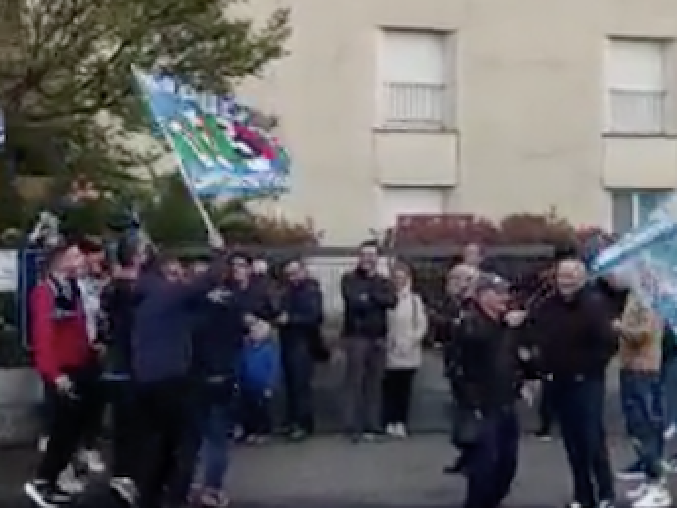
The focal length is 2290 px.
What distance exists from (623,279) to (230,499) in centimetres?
303

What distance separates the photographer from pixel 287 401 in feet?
67.1

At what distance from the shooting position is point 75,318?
14.5 metres

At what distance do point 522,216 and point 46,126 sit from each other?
1076cm

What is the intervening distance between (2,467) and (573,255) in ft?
15.7

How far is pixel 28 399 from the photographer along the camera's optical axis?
18673 mm

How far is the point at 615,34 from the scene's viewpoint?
3303 cm

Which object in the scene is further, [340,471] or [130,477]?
[340,471]

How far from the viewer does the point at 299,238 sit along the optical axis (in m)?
26.9

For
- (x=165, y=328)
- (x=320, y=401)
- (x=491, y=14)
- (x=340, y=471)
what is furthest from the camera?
(x=491, y=14)

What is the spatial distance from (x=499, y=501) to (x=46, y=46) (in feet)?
26.2

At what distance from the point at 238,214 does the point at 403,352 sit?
4936mm

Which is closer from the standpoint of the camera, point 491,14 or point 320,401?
point 320,401

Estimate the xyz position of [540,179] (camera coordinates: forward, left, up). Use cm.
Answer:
(3291, -291, 107)

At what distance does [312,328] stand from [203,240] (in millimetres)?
1731

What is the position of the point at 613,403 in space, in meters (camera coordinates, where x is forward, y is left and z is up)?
(20.70, -2.49, -1.35)

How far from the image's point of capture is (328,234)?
31.5 meters

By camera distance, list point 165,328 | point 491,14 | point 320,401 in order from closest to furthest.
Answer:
point 165,328 → point 320,401 → point 491,14

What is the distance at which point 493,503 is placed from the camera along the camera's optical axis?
13953 mm

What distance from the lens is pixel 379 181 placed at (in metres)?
32.0

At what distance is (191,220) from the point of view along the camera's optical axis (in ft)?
72.7

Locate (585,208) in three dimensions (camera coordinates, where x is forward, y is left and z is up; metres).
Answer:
(33.09, -3.58, 0.65)
